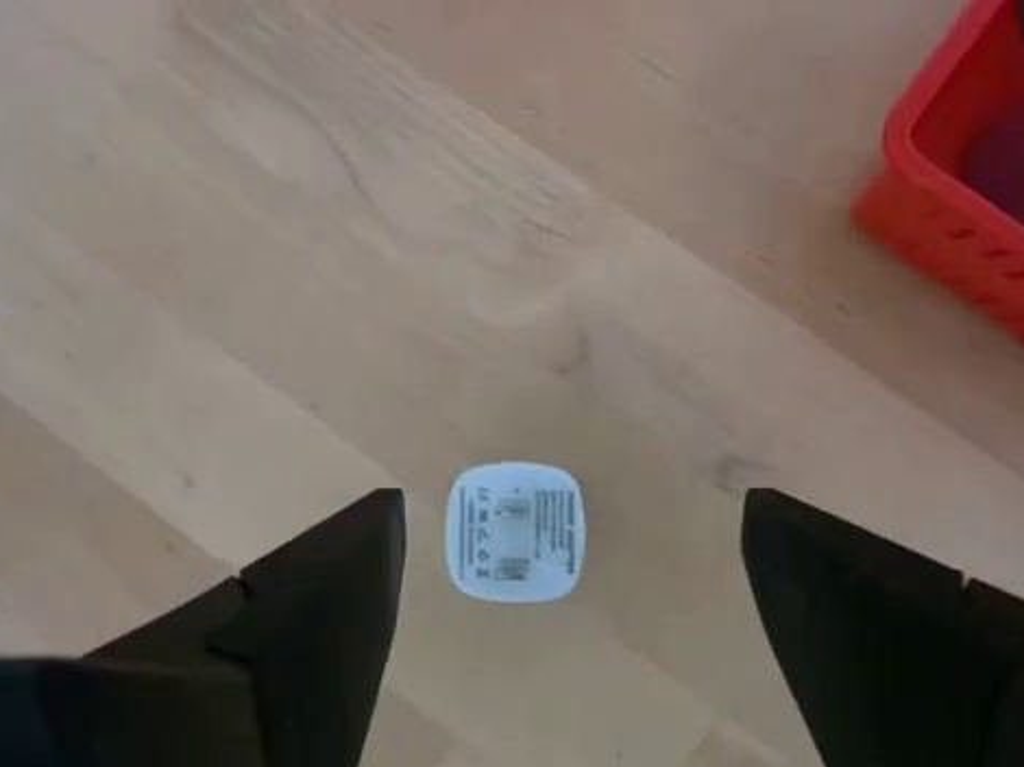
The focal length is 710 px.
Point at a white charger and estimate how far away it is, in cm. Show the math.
Pixel: (517, 530)
Endpoints: (516, 463), (516, 602)
Span in the image = 602 - 463 = 139 px
Real span: about 2.8 cm
Distance from the camera = focal length * real span / span in the image = 710 * 2.8 / 139 = 14.3 cm
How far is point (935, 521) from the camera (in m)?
0.175
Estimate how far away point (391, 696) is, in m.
0.183
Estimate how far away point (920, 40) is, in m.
0.182
